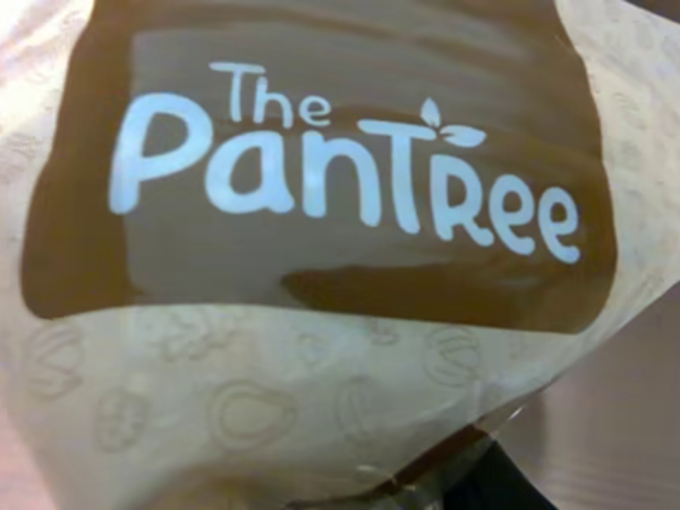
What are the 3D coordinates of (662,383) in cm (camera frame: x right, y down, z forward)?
(10.5, 4.2, 14.1)

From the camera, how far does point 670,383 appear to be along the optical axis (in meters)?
0.141

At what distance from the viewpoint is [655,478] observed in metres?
0.151

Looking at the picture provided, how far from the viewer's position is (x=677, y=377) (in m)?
0.140

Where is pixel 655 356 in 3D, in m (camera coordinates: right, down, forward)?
(0.101, 0.032, 0.139)

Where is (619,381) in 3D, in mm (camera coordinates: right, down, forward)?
(91, 41, 142)

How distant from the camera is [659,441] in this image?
147mm

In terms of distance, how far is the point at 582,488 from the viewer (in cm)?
15.5

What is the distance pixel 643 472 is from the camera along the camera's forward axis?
15.1 centimetres

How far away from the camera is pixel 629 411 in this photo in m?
0.145

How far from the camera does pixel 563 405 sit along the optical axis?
0.147 meters

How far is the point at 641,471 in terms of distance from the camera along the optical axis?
15.1 centimetres
